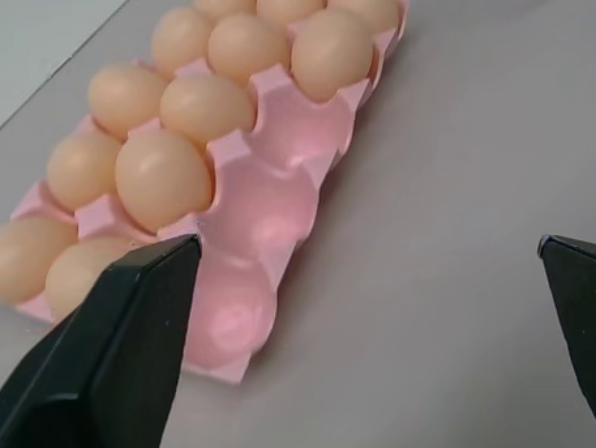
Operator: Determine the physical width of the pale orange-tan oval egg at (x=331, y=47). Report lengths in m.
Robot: 0.04 meters
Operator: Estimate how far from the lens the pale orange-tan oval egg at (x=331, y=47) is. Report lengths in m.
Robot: 0.24 meters
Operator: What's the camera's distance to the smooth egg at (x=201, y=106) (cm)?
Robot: 23 centimeters
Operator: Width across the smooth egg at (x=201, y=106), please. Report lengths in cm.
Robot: 4 centimeters
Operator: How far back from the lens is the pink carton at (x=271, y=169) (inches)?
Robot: 9 inches
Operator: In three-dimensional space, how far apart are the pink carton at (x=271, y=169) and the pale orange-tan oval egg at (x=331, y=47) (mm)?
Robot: 65 millimeters
